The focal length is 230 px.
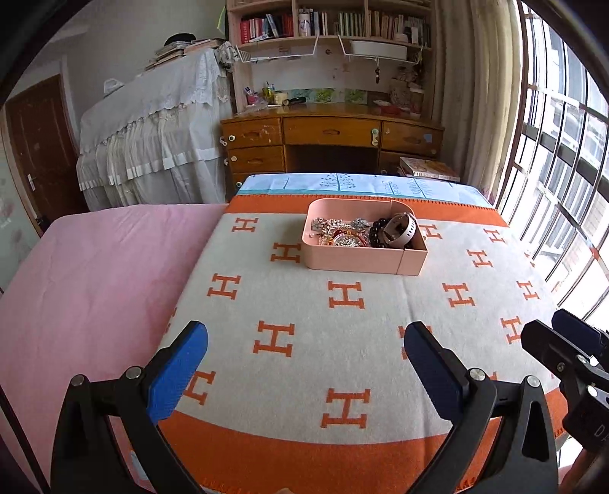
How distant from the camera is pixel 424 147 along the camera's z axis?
0.998 m

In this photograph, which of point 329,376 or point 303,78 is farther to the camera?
point 303,78

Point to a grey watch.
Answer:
(400, 230)

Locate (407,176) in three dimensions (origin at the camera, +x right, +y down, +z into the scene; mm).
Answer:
(444, -344, 886)

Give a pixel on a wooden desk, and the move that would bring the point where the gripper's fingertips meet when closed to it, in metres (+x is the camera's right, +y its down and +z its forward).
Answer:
(331, 141), offset (0.146, -0.628, 0.953)

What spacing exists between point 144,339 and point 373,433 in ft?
1.525

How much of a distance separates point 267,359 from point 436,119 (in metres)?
1.410

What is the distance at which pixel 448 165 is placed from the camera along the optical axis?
96.0 cm

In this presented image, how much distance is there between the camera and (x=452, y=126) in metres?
0.864

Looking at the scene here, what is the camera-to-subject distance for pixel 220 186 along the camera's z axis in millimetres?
1389

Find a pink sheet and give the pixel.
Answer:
(95, 285)

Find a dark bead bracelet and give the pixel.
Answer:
[375, 230]

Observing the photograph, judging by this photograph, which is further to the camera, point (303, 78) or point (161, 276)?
point (303, 78)

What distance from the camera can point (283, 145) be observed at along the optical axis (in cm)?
113.9

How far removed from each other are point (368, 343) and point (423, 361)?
178mm

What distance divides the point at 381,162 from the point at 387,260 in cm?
99.0

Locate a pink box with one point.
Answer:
(356,262)

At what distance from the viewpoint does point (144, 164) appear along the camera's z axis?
1.148 metres

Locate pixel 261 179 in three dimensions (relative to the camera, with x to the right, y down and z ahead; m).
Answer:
(-0.110, -0.206, 0.585)

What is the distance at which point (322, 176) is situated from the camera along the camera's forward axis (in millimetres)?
574

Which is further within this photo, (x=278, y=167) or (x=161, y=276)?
(x=278, y=167)

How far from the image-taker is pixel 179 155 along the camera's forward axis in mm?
1122
